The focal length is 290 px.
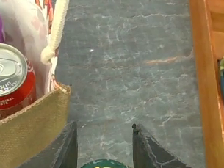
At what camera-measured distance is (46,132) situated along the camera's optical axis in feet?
0.87

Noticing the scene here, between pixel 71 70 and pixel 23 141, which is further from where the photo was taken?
pixel 71 70

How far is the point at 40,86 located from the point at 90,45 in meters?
0.13

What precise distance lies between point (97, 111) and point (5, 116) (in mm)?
141

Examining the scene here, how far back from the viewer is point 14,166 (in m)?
0.28

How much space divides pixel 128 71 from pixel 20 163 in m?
0.20

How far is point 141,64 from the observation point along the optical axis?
0.42 m

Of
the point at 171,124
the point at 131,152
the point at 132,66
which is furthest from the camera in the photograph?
the point at 132,66

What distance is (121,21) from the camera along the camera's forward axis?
1.486ft

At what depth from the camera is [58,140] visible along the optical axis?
11.7 centimetres

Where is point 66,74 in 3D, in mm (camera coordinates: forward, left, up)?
(393, 62, 13)

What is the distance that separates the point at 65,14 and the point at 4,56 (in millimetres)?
85

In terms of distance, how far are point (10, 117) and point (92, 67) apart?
217 mm

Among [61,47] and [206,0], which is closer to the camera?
[61,47]

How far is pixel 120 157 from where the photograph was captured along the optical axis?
1.171ft

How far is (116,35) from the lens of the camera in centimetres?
43.9

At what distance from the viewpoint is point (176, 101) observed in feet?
1.34

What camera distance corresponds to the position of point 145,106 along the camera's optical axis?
1.298ft

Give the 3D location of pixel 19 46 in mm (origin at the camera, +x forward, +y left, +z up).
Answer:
(346, 111, 45)

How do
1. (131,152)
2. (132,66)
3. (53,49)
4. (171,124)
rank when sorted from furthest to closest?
(132,66)
(171,124)
(131,152)
(53,49)

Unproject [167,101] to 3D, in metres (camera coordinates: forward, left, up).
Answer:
(0.405, -0.078, -0.025)

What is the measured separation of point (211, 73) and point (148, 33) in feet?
0.39
